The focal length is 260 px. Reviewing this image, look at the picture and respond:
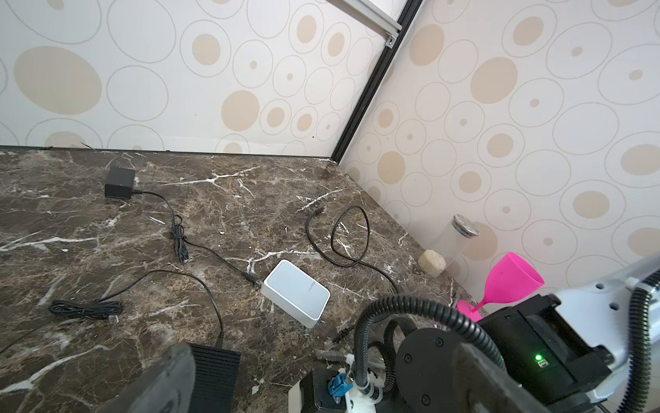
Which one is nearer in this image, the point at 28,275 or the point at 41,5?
the point at 28,275

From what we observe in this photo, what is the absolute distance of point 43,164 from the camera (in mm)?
412

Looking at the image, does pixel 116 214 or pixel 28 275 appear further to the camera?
pixel 116 214

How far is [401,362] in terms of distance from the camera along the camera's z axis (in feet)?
0.681

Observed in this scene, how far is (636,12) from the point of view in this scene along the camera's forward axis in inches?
21.19

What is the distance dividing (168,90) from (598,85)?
906mm

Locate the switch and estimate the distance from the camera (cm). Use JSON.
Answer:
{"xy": [215, 381], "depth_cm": 28.7}

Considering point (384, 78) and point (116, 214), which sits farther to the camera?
point (384, 78)

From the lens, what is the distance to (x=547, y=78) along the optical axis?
631 millimetres

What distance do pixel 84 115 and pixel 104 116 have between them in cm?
2.9

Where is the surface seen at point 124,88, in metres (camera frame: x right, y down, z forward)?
(-0.391, -0.209, 0.495)

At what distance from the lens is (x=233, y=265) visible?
0.441 meters

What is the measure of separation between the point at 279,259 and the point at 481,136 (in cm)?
61.7

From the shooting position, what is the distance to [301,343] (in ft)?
1.295

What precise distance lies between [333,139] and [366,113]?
143 millimetres

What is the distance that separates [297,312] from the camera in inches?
16.26

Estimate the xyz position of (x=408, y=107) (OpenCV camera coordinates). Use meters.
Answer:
(0.249, -0.294, 0.852)

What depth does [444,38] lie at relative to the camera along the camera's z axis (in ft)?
2.507
